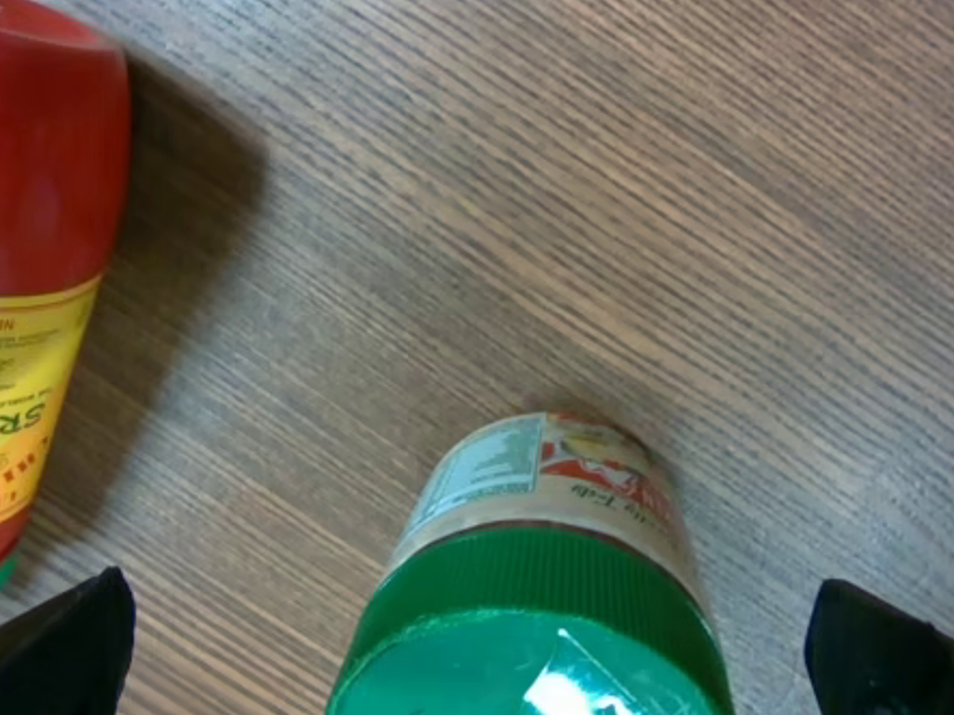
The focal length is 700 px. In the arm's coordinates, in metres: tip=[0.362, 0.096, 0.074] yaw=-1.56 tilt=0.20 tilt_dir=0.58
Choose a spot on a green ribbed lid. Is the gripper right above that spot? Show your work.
Green ribbed lid: at (536, 646)
Spot straight below the gripper: (481, 553)
Error right in the picture: about 0.009 m
Error up in the picture: about -0.008 m
Picture right, in the arm's axes = (cos(yaw), sin(yaw)) = (cos(-1.56), sin(-1.56)) = (0.011, -1.000)
Picture up, in the arm's axes = (-sin(yaw), cos(yaw)) = (1.000, 0.011)
Move = error right * picture right + error up * picture up = 0.009 * (0.011, -1.000) + (-0.008) * (1.000, 0.011) = (-0.008, -0.009) m
Target = tip + move = (0.362, 0.096) + (-0.008, -0.009) = (0.354, 0.087) m
Distance to move = sqrt((-0.008)^2 + (-0.009)^2) = 0.012 m
Lined up (within 0.02 m)? 0.012 < 0.02, so yes
